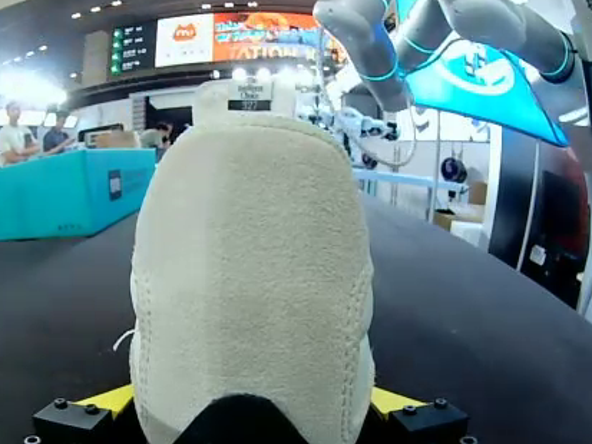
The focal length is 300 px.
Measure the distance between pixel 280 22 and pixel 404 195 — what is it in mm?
4405

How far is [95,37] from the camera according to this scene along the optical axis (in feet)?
14.86

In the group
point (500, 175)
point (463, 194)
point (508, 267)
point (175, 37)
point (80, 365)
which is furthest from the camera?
point (175, 37)

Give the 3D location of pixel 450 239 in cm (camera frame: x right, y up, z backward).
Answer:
(28.0, -2.2, -49.6)

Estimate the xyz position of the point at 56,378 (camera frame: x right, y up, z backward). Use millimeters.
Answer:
(-136, -85, -115)

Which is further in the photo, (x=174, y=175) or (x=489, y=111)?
(x=489, y=111)

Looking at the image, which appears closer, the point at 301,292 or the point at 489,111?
the point at 301,292

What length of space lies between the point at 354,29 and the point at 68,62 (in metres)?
6.88

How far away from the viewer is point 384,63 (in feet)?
1.64

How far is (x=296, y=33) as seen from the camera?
5.61 metres

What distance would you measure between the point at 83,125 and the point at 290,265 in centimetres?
682.2

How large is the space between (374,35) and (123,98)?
20.803ft

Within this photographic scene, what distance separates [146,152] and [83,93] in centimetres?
627.5

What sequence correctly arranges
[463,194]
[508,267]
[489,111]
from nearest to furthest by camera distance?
[508,267] < [489,111] < [463,194]

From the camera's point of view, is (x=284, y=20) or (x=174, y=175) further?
(x=284, y=20)

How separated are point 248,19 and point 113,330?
6.89 metres

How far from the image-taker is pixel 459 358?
172 millimetres

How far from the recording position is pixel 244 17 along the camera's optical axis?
5361 mm

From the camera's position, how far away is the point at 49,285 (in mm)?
225

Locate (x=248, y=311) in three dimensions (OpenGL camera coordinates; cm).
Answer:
(-1.0, -1.9, -6.1)

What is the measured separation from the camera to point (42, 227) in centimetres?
37.7

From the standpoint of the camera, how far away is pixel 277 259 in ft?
0.21

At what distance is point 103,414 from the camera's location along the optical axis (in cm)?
5.7
